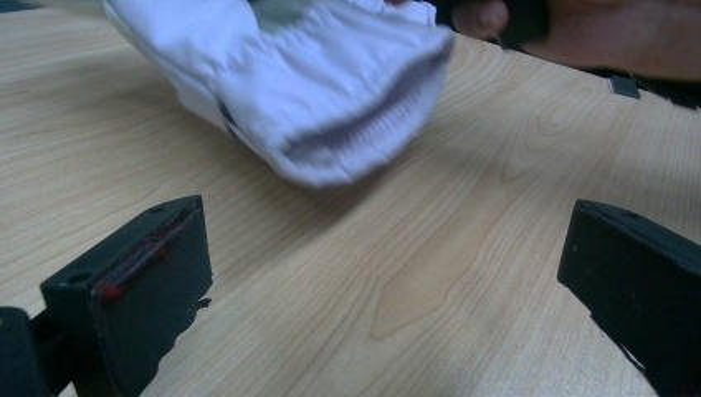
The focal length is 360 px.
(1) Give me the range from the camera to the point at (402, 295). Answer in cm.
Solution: About 14.7 cm
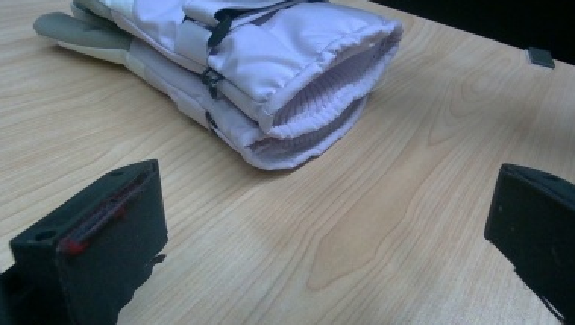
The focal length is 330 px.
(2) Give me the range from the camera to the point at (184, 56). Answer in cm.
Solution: About 17.2 cm
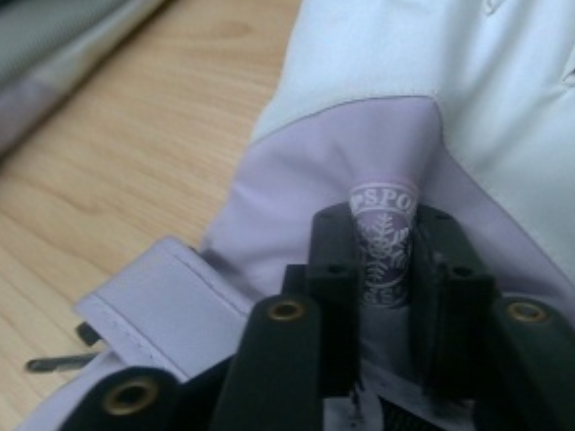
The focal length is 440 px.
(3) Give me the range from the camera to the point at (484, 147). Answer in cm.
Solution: About 9.3 cm
